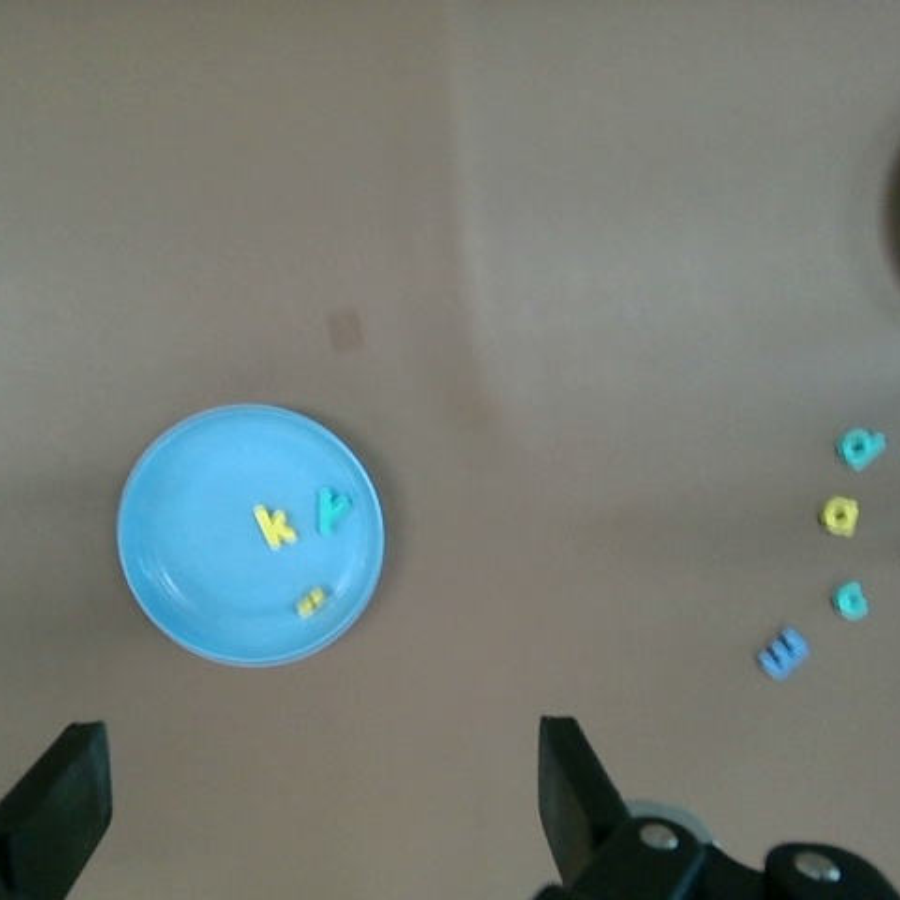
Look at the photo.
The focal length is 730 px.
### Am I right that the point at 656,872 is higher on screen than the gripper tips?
No.

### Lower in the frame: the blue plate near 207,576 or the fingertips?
The fingertips.

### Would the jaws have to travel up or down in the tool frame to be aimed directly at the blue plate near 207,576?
Down.

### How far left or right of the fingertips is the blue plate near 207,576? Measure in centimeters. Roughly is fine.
Left: 12 cm.

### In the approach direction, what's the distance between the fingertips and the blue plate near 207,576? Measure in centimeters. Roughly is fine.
Around 40 cm.

